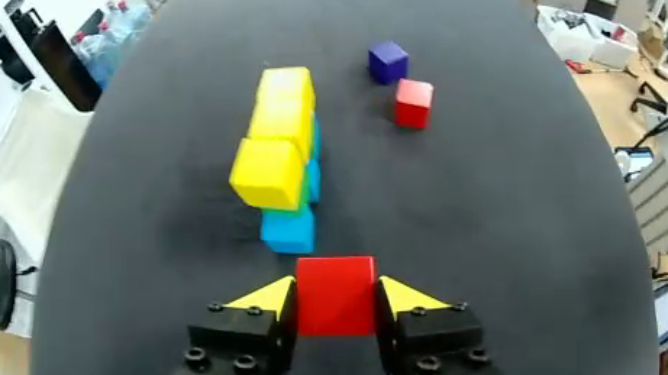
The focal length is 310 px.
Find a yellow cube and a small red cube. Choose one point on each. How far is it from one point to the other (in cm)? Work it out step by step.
Yellow cube: at (268, 170), depth ≈ 16.0 cm
Small red cube: at (413, 94), depth ≈ 26.1 cm
Difference across the image ≈ 12.4 cm
Depth difference = 26.1 - 16.0 = 10.1 cm
Straight-line distance = √(difference across the image² + depth difference²) = √(12.4² + 10.1²) = 16.0 cm
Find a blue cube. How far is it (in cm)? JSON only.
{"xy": [287, 232], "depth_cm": 20.5}
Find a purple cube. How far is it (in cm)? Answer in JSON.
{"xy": [387, 57], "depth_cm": 29.1}
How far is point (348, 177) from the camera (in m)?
0.258
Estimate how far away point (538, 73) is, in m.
0.310
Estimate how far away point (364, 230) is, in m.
0.232
